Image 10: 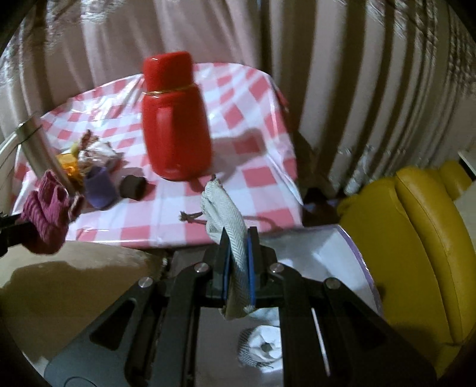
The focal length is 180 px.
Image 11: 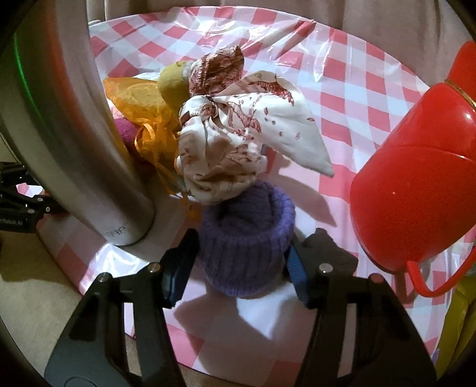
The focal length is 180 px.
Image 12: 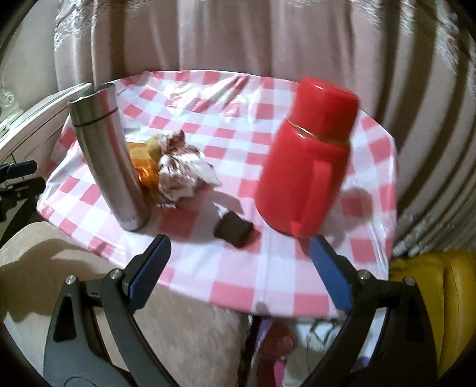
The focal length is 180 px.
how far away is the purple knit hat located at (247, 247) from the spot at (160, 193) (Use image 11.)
111 millimeters

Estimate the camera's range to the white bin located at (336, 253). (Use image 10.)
315 millimeters

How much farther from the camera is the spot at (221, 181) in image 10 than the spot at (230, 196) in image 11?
243 millimeters

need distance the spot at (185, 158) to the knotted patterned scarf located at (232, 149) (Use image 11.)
25 millimeters

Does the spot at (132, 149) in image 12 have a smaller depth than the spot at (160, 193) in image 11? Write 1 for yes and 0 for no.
0

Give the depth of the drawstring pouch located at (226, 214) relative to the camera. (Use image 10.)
117 millimeters

